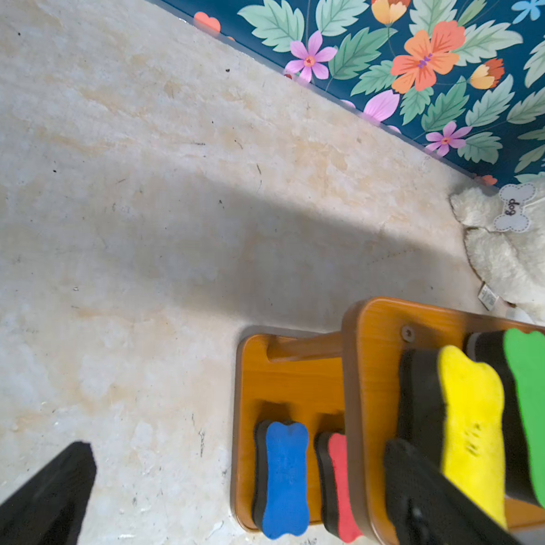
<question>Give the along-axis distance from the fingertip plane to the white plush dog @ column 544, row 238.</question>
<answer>around 11.0 in</answer>
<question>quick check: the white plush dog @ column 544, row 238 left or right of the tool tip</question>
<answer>right</answer>
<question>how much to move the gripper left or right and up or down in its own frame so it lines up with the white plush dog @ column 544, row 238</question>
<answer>13.8 in to the right; 1.3 in down</answer>
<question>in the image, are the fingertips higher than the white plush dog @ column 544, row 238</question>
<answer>no</answer>
